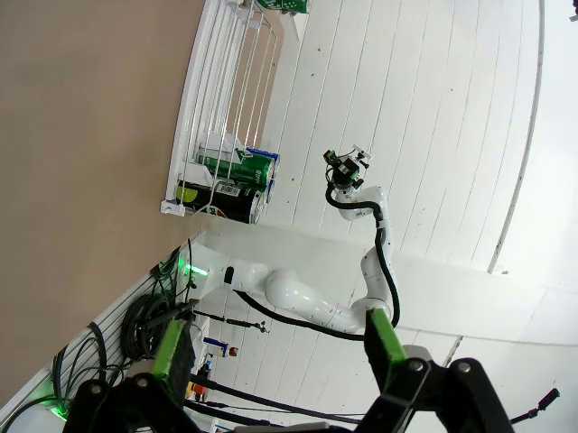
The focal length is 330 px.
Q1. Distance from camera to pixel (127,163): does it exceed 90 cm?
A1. No.

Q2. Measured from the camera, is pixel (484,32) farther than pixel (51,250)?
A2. Yes.

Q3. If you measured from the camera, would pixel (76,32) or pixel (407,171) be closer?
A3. Pixel (76,32).

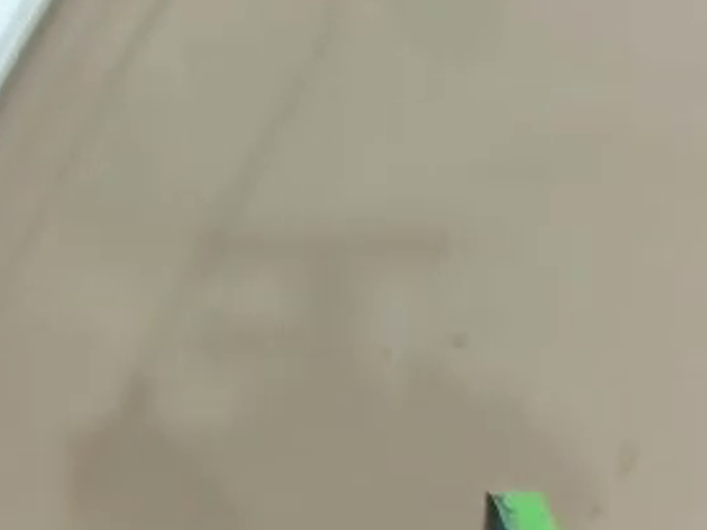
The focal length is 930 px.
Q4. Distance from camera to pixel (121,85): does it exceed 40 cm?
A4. No.

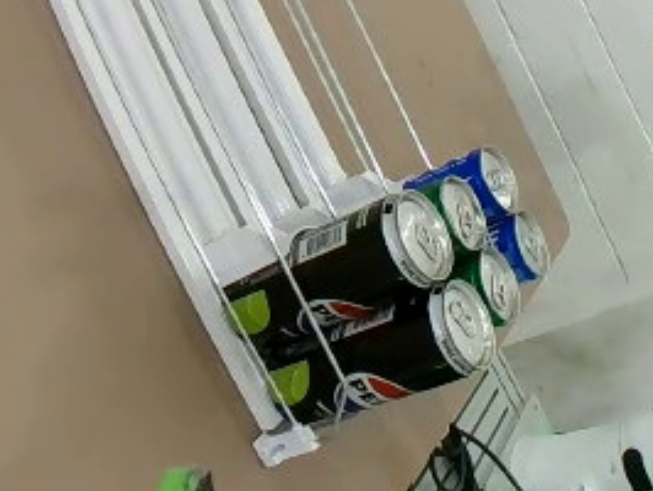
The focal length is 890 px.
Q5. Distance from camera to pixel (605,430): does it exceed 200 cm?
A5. No.

